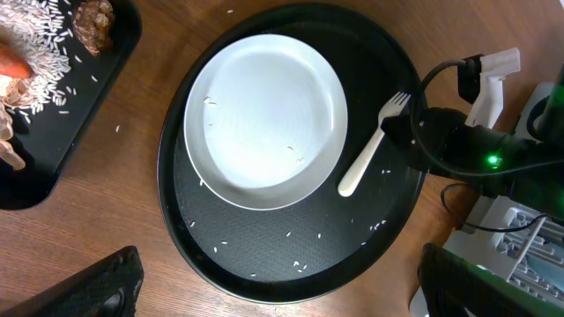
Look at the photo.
- forward gap from the jaw tips along the gripper's pointing direction to the plate near (x=265, y=114): 23.7 centimeters.
- the black tray near (x=46, y=140) forward separation from the jaw tips along the gripper's pointing direction: 15.6 centimeters.
- the carrot near (x=14, y=66) forward separation from the jaw tips along the gripper's pointing direction: 15.6 centimeters.
- hand-cam up/down offset from the gripper axis to the carrot near (x=14, y=66): 4.0 centimeters up.
- left or right from the fingertips to the carrot near (x=14, y=66): Left.
